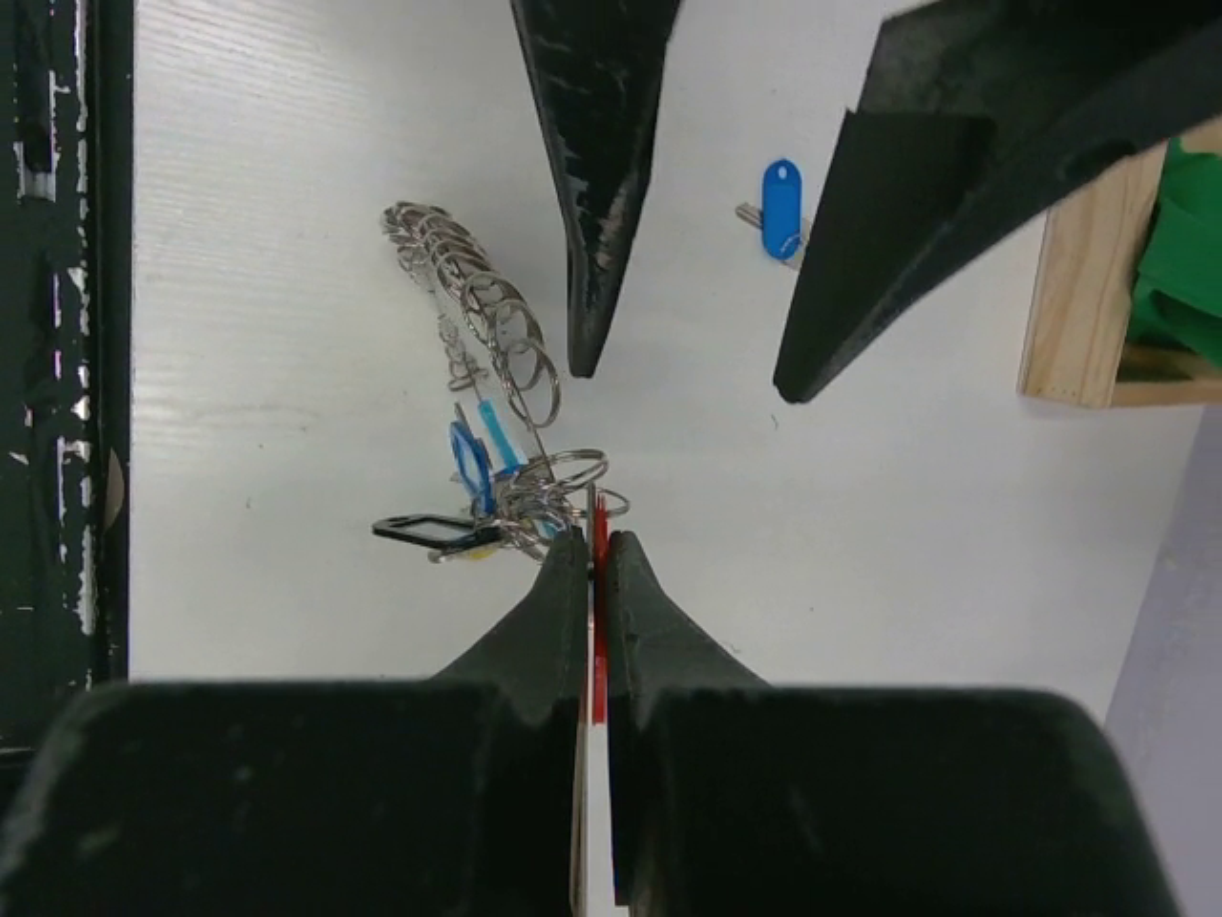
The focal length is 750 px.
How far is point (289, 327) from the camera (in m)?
0.31
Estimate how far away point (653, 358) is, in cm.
37.5
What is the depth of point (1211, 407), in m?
0.56
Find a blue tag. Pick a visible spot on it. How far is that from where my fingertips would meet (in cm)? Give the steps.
Where the fingertips would meet: pixel (601, 545), depth ≈ 14.9 cm
Blue tag: pixel (783, 180), depth ≈ 37.3 cm
Forward = object depth - fingertip depth = 37.3 - 14.9 = 22.4 cm
Right of the fingertips ≈ 8.9 cm
Down from the fingertips ≈ -15.8 cm
Total distance = √(forward² + right² + down²) = √(22.4² + 8.9² + (-15.8)²) = 28.8 cm
